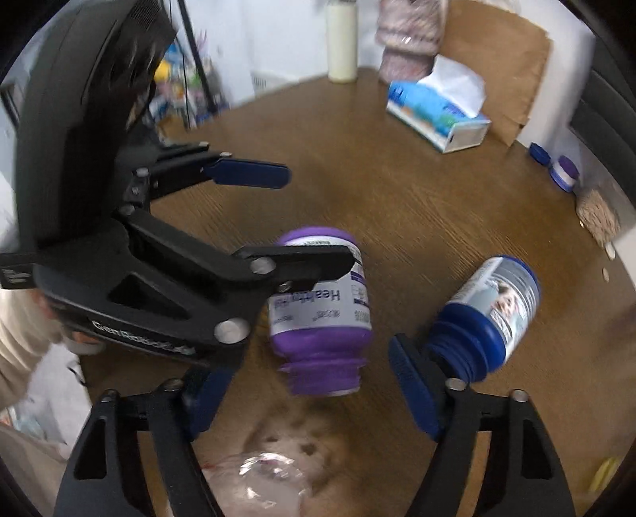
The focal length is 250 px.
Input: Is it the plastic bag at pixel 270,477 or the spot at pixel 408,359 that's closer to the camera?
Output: The spot at pixel 408,359.
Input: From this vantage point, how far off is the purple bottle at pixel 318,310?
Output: 124 mm.
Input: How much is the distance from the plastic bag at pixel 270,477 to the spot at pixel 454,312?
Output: 175 mm.
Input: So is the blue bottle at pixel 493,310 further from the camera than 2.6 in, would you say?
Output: Yep.
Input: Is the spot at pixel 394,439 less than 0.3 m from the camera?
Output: Yep.
